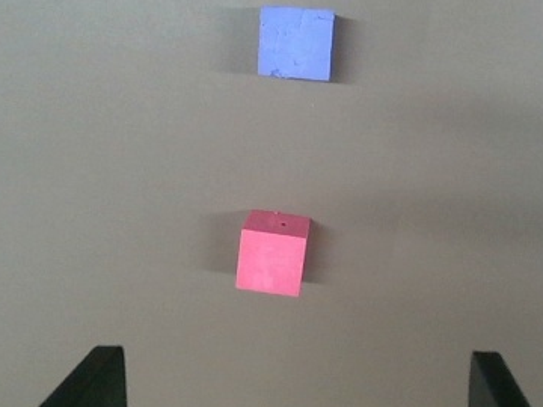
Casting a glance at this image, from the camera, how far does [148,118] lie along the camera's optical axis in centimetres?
58.4

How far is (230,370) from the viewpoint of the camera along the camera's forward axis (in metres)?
0.655

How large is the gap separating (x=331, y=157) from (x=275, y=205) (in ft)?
0.247

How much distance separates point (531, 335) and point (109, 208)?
1.510 ft

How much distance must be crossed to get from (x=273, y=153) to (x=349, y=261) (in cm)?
13.6

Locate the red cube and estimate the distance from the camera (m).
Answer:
(272, 255), 0.548 m

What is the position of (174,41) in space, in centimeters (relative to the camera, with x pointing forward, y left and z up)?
(55.9, 9.1, 15.5)

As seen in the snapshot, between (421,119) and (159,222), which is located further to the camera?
(159,222)

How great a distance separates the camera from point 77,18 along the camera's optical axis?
56.3 cm

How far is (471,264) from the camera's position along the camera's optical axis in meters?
0.589

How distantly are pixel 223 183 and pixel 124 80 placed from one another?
0.452 ft

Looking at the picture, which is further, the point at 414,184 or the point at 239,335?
the point at 239,335

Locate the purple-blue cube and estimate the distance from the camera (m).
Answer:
[297,44], 0.489 m

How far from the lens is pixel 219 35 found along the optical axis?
552 mm

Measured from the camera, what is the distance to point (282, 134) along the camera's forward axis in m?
0.573

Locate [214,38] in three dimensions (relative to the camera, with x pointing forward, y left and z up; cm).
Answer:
(55.3, 5.3, 15.7)

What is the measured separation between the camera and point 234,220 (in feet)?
1.982

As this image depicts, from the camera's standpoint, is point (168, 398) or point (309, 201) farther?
point (168, 398)

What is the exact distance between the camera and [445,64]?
53.5 cm
